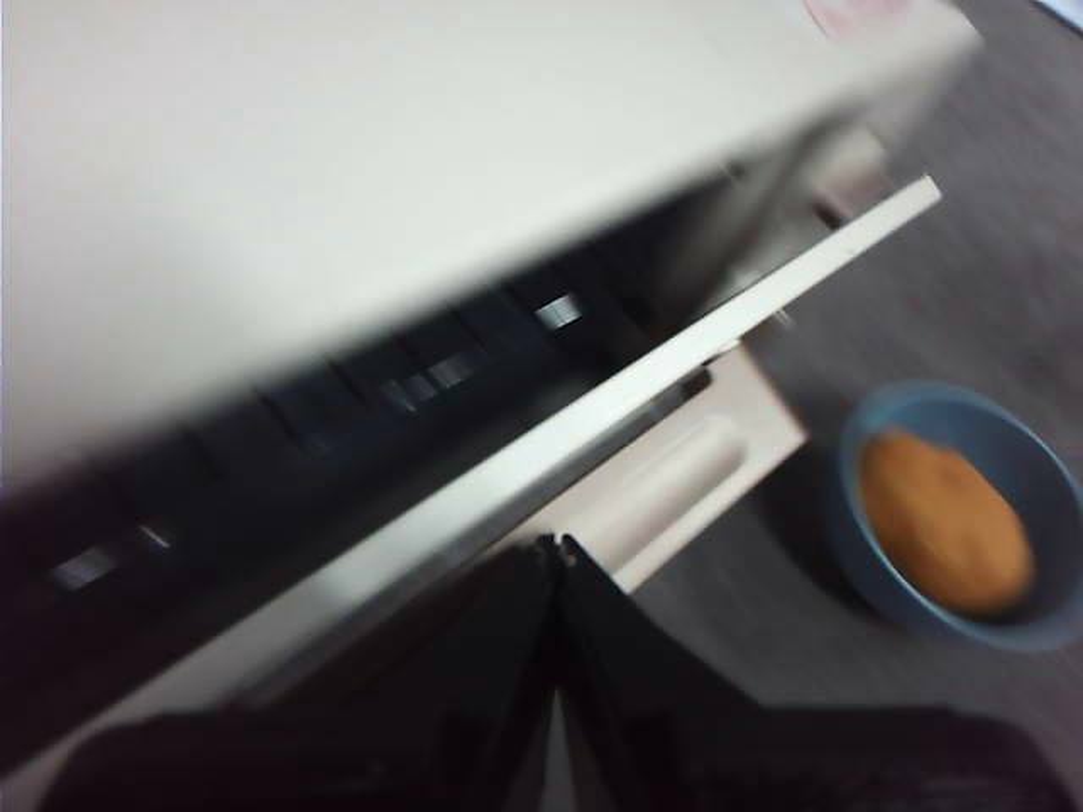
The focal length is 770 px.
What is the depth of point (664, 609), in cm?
33.3
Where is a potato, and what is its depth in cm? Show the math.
Pixel: (945, 525)
Edge pixels: (865, 448), (1018, 601)
Size in pixels = √((1018 − 865)² + (601 − 448)²) = 216 px
True size ≈ 9.2 cm
Distance from the camera = focal length × true size / size in pixels = 770 × 9.2 / 216 = 32.8 cm
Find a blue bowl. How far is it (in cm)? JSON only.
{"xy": [956, 418], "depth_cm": 37.1}
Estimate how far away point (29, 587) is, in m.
0.20
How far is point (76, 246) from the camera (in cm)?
12.7
